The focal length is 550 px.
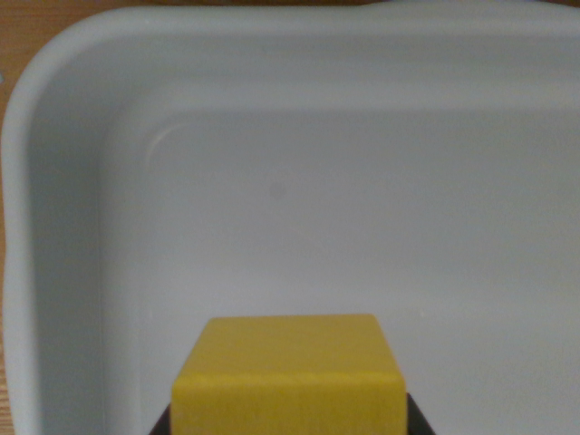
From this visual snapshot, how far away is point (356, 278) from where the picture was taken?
47.7 cm

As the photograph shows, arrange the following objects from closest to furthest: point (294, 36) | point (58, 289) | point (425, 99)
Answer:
point (294, 36) → point (58, 289) → point (425, 99)

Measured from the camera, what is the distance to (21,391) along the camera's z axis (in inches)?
14.90

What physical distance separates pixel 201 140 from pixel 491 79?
0.797ft

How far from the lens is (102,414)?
48.1 cm

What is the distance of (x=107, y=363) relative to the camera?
0.48 meters

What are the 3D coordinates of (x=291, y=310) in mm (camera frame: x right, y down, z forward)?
(-2, 76, 480)

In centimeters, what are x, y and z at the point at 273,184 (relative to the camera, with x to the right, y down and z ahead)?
(-1.8, -3.3, 46.8)

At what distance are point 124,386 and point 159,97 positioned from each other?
0.820ft

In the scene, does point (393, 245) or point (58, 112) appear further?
point (393, 245)

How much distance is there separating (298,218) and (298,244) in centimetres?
2.2

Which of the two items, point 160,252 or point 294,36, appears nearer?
point 294,36

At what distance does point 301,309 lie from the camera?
48.0 cm

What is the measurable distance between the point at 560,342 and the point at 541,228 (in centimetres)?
10.1

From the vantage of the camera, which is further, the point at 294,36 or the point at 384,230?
the point at 384,230

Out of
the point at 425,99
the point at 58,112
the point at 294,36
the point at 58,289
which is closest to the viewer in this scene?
the point at 294,36

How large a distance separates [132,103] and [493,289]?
338mm

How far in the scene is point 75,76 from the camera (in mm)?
366

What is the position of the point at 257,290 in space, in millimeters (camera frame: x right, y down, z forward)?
(-31, 58, 478)

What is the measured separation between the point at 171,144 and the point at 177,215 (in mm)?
59

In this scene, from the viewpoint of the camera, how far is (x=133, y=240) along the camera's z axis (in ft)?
1.55

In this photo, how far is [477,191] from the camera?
46.8cm

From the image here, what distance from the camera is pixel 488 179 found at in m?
0.47
